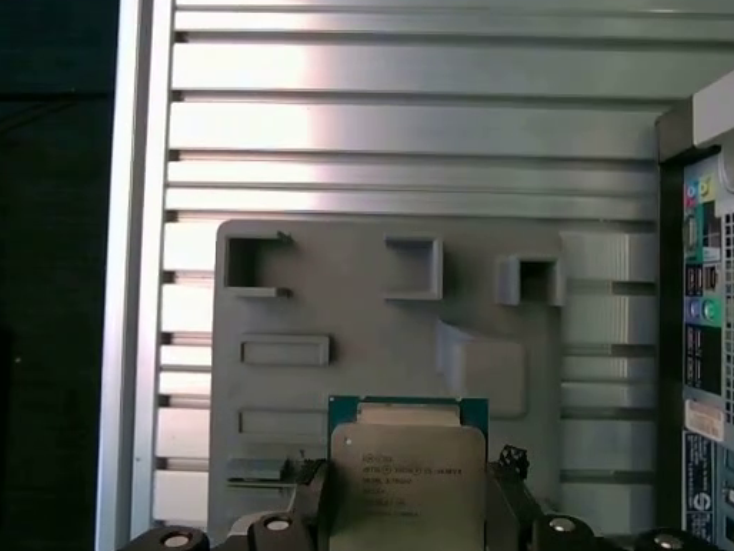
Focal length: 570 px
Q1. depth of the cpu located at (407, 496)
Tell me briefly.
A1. About 0.16 m.

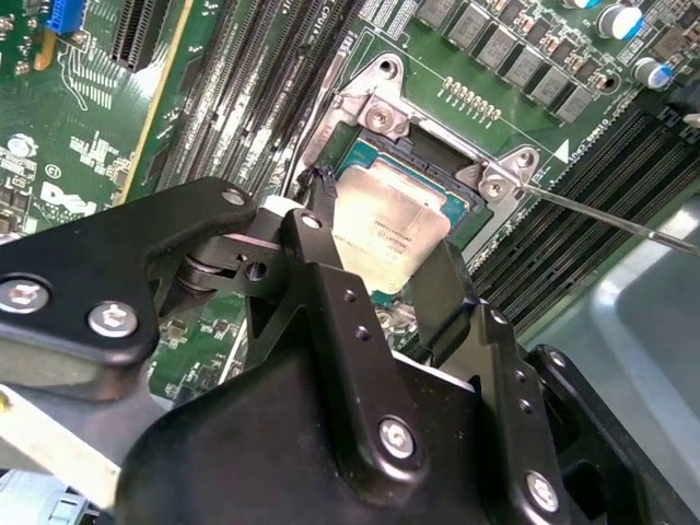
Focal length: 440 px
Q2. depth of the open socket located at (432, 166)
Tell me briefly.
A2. About 0.15 m.

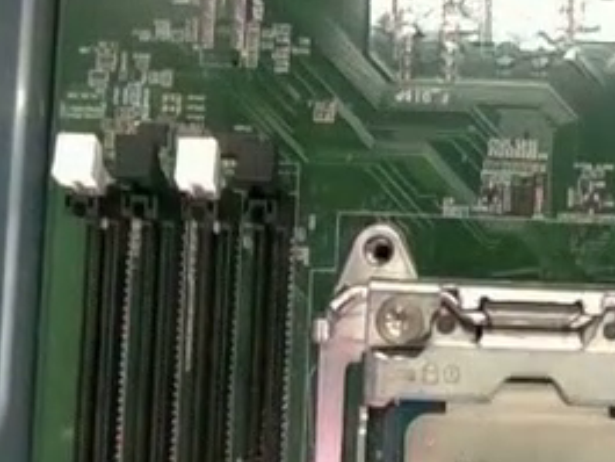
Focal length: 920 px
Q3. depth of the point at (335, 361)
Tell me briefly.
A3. About 0.17 m.

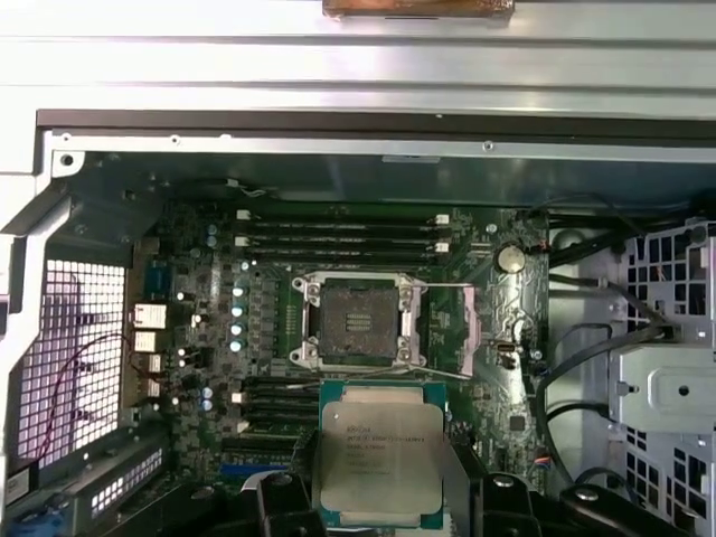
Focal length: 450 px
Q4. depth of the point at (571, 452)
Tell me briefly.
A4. About 0.34 m.

